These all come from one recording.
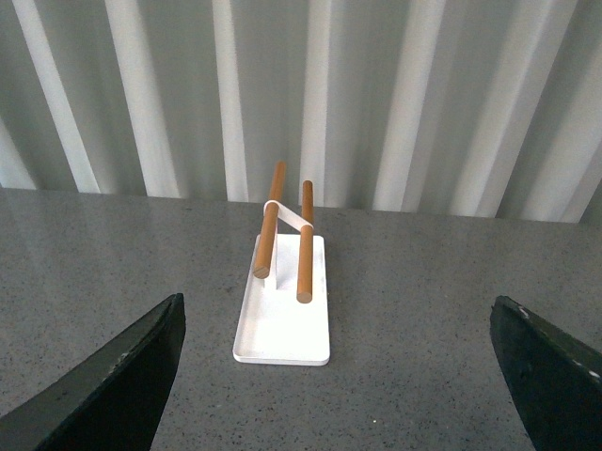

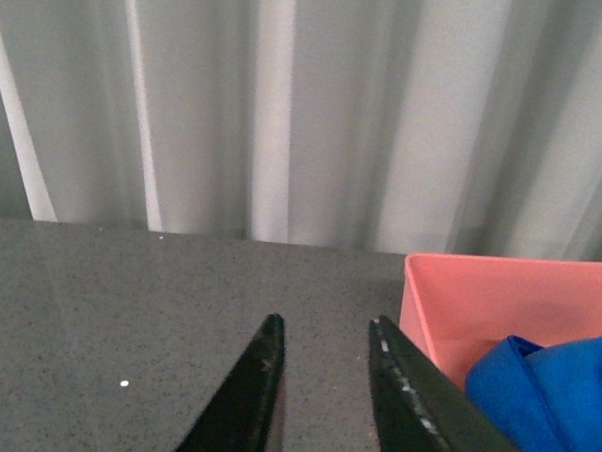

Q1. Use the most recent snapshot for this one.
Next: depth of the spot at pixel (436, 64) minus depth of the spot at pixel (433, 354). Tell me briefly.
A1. That's about 159mm.

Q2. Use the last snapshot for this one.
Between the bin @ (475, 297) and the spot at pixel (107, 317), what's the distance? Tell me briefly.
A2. Around 370mm, point to point.

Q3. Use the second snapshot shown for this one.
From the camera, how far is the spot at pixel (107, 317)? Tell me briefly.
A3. Estimated at 519mm.

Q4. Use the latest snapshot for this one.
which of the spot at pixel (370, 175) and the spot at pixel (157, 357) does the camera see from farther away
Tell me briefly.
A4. The spot at pixel (370, 175) is the farther one.

